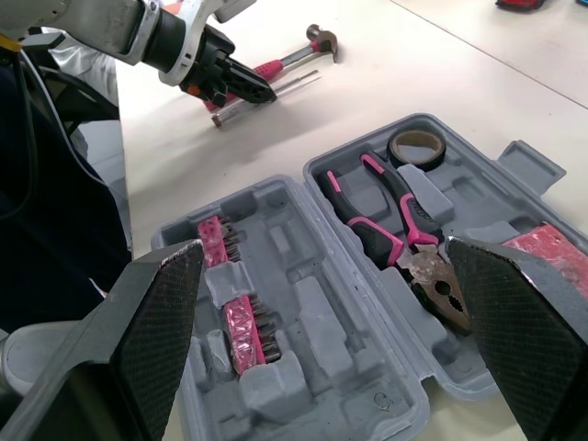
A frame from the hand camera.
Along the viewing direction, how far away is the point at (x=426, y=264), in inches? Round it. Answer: It's 8 in away.
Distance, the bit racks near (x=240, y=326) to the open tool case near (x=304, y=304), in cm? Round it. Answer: It's about 4 cm.
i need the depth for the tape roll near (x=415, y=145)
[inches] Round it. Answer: Somewhere near 11 in.
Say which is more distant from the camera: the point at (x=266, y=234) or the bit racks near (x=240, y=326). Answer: The point at (x=266, y=234) lies farther out.
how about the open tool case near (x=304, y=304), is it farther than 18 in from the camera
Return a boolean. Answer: false
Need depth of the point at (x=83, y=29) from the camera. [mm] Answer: Estimated at 285 mm.
